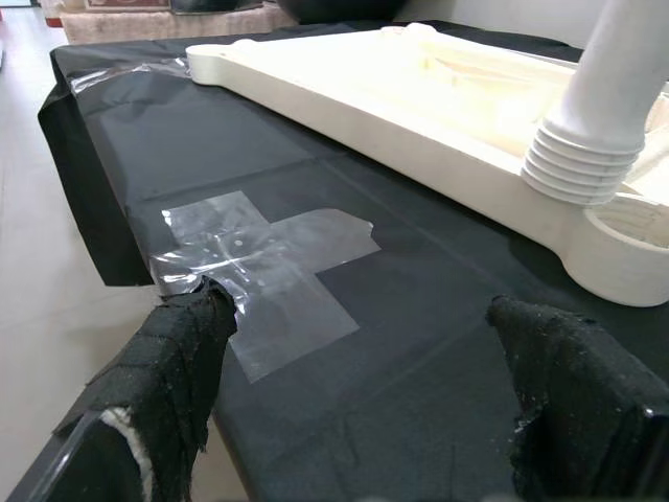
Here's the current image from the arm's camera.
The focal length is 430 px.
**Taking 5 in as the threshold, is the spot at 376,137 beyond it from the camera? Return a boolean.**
True

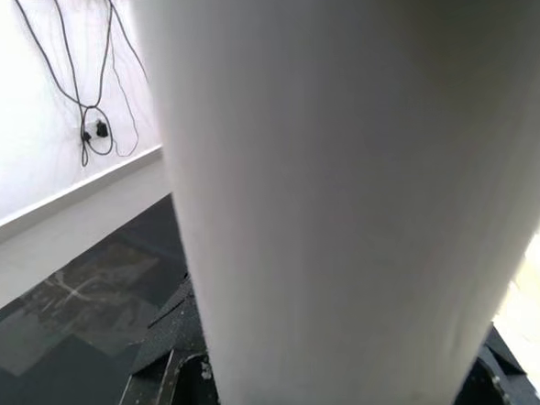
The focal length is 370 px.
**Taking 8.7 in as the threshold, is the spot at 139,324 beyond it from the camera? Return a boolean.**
True

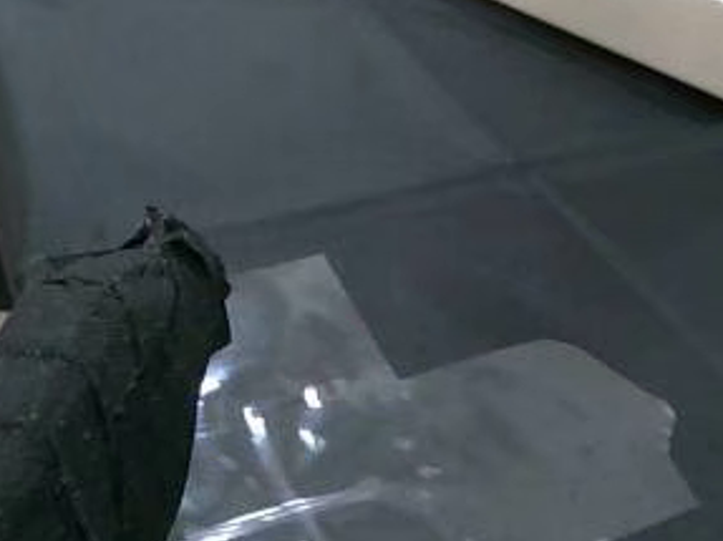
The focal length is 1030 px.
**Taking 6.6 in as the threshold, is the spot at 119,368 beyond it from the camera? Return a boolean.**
False

